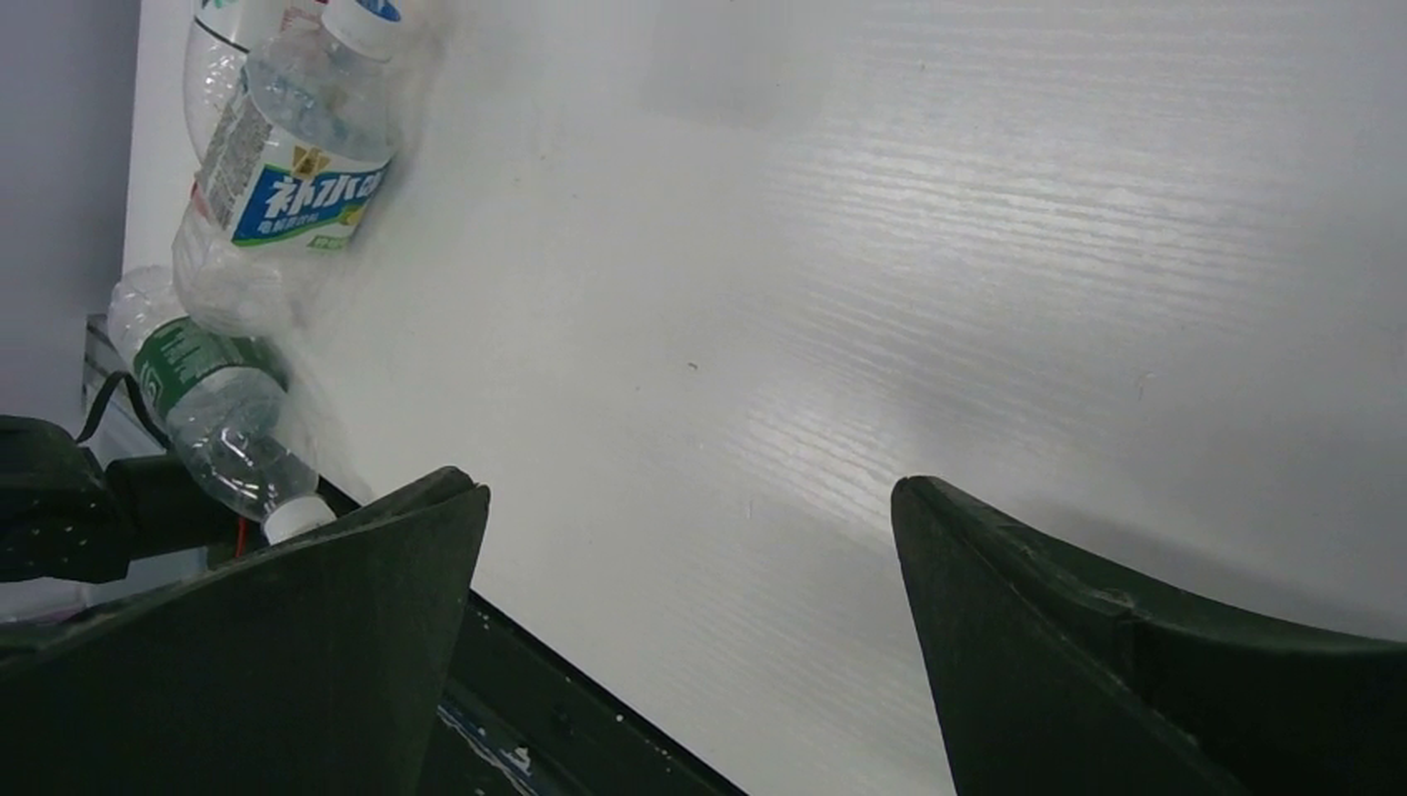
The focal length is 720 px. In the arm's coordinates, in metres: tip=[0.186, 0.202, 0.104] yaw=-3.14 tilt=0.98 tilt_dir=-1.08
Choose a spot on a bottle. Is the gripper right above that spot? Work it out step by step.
Bottle: pixel (213, 380)
Spot straight below the gripper: (866, 439)
Gap right in the picture ≈ -0.365 m
Gap up in the picture ≈ 0.010 m
Picture right, in the arm's axes = (cos(yaw), sin(yaw)) = (cos(-3.14), sin(-3.14)) = (-1.000, -0.002)
Picture up, in the arm's axes = (-sin(yaw), cos(yaw)) = (0.002, -1.000)
Move = gap right · picture right + gap up · picture up = -0.365 · (-1.000, -0.002) + 0.010 · (0.002, -1.000) = (0.365, -0.009) m
Goal = tip + move = (0.186, 0.202) + (0.365, -0.009) = (0.551, 0.193) m
Distance to move = √(0.365² + (-0.009)²) = 0.365 m
Lined up (within 0.02 m)? 0.365 ≥ 0.02, so no
